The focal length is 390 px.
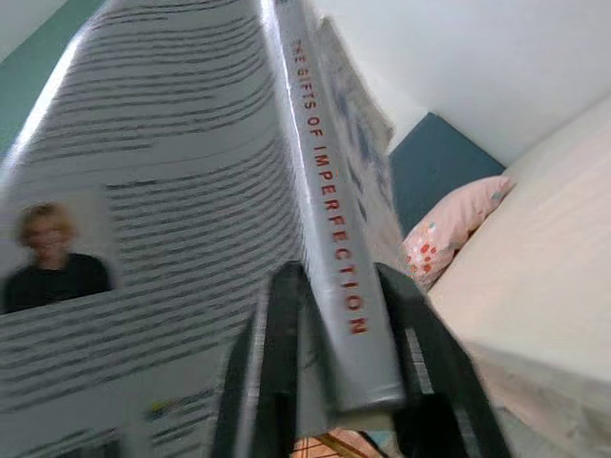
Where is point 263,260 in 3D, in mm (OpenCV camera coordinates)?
(-14, 12, 131)

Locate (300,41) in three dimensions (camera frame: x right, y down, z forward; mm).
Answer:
(-1, -69, 147)

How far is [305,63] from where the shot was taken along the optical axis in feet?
0.455

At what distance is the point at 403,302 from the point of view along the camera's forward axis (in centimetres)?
8.3

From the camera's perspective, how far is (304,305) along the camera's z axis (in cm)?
9.2

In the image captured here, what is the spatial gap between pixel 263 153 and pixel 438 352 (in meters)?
0.098

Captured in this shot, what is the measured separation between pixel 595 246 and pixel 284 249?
725 millimetres

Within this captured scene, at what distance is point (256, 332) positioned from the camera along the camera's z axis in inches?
2.98

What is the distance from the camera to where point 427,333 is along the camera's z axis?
75 mm

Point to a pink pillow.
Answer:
[449, 234]

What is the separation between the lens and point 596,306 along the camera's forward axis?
1.746 ft

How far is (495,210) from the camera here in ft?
3.585

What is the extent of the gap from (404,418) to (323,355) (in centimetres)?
2.0

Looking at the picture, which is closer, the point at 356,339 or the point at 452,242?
the point at 356,339

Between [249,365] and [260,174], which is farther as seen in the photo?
[260,174]

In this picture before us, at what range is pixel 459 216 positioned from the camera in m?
1.103

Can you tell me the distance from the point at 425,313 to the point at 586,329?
1.888 feet
